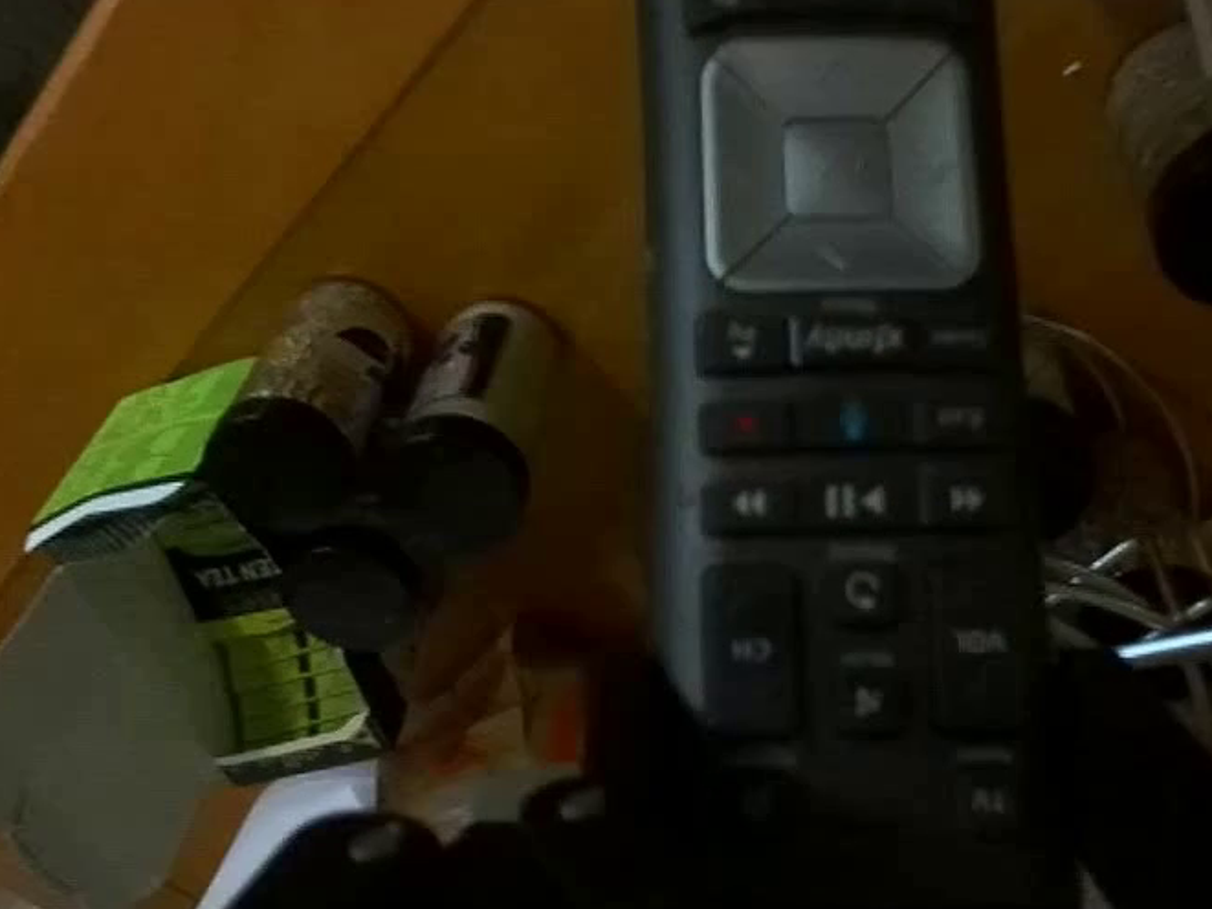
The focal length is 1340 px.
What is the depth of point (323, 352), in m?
0.432
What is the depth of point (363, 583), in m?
0.440
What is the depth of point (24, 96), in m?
1.368
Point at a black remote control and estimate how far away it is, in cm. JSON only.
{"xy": [846, 510], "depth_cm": 16.0}
